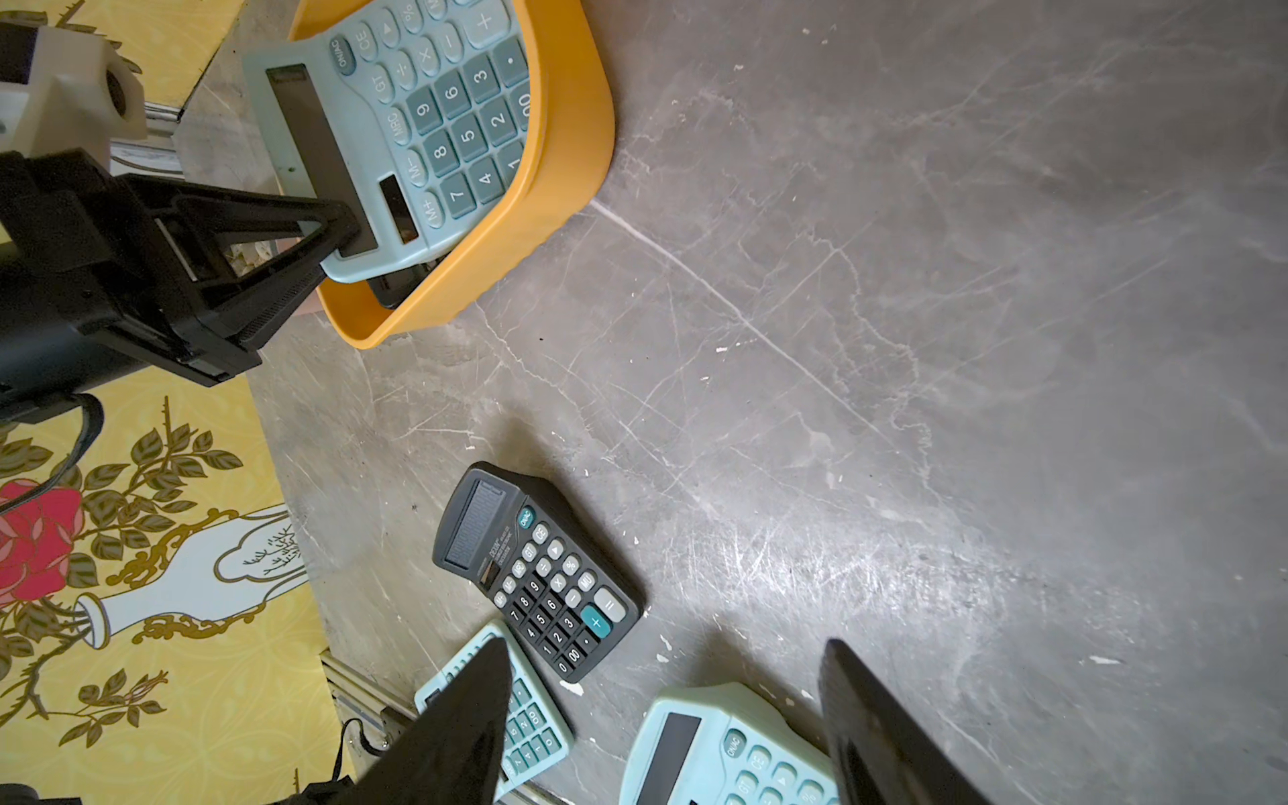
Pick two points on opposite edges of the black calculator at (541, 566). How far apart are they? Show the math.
Actual size ≈ 14.8 cm
Endpoints: (456, 489), (620, 639)
Size in pixels = √((620 - 456)² + (639 - 489)²) = 222 px
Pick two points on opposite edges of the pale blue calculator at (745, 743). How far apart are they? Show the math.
Actual size ≈ 9.7 cm
Endpoints: (634, 743), (809, 743)
Size in pixels = 809 - 634 = 175 px
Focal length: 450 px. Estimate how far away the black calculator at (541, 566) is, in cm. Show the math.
Depth = focal length × actual size / size in pixels = 450 × 14.8 / 222 = 30.0 cm
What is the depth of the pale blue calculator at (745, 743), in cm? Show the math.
Depth = focal length × actual size / size in pixels = 450 × 9.7 / 175 = 24.9 cm
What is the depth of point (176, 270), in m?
0.19
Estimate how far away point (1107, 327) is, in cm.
15.3
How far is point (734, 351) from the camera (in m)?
0.23
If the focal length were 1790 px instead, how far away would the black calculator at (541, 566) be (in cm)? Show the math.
Depth = focal length × actual size / size in pixels = 1790 × 14.8 / 222 = 119.3 cm
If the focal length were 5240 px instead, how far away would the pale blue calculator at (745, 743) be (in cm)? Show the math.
Depth = focal length × actual size / size in pixels = 5240 × 9.7 / 175 = 290.4 cm
